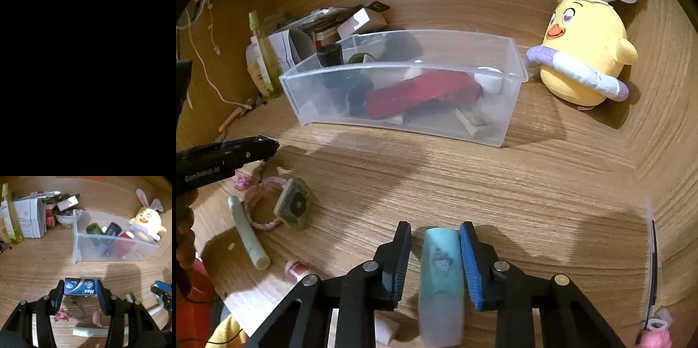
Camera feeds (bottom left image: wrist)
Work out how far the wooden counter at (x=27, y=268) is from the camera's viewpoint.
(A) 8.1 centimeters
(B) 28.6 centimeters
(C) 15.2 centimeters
C
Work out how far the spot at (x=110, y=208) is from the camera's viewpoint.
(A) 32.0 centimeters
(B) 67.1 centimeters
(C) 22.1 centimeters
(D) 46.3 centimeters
A
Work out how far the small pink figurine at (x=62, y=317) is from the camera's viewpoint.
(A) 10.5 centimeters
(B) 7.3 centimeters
A
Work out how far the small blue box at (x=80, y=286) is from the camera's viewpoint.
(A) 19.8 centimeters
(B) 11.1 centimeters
B
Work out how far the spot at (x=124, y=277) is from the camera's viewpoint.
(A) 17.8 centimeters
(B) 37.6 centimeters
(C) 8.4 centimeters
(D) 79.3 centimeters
A
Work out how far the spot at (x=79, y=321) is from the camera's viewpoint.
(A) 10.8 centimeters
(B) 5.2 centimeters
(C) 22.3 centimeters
A
